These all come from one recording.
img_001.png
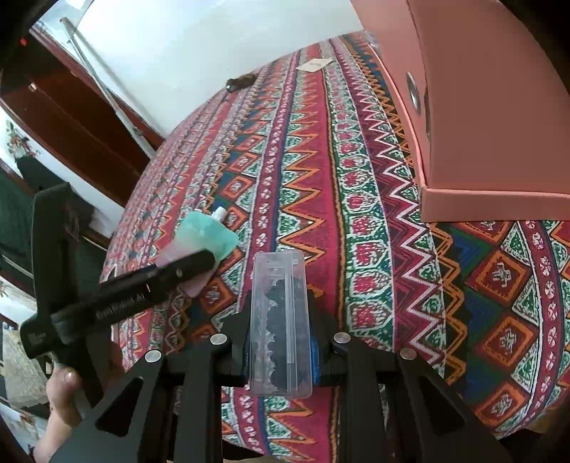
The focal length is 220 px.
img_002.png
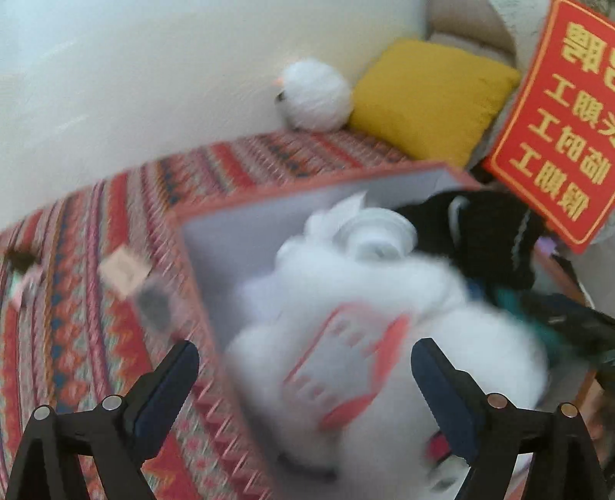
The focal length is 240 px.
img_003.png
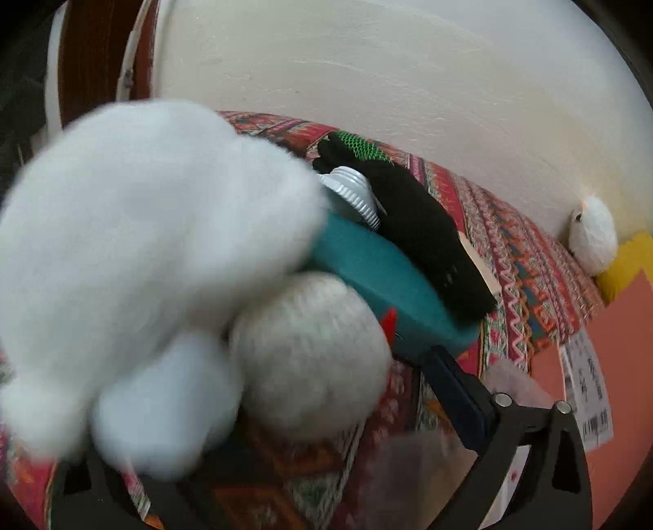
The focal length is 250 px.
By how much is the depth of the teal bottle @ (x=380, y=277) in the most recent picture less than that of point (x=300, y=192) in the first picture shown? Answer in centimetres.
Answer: 6.1 cm
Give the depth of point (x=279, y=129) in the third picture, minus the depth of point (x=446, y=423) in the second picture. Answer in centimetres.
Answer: 28.6 cm
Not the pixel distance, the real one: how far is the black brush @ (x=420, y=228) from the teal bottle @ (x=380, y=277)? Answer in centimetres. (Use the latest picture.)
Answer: approximately 3.9 cm
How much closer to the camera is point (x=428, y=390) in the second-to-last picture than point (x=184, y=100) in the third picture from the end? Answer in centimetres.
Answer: 65.3 cm
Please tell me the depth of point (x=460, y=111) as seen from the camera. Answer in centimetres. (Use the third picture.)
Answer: approximately 36.2 cm
